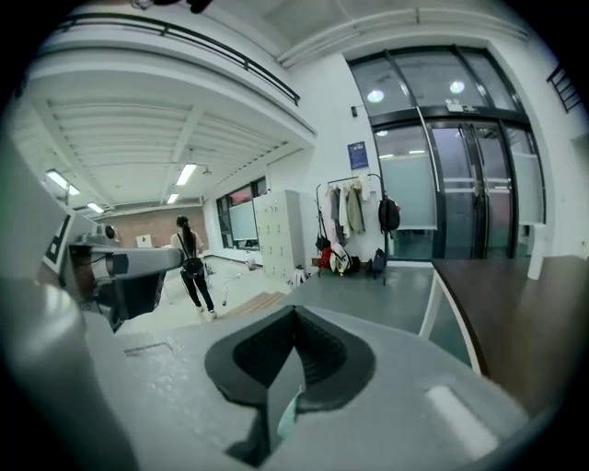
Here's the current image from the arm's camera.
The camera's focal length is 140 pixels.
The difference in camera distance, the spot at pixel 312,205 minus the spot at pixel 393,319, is 1.6 metres.
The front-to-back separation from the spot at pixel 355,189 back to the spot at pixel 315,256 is 1.0 metres.
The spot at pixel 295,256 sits 2.7 metres from the camera.
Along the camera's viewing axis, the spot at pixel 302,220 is 2.9 metres out.
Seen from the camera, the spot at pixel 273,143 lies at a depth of 2.6 metres.
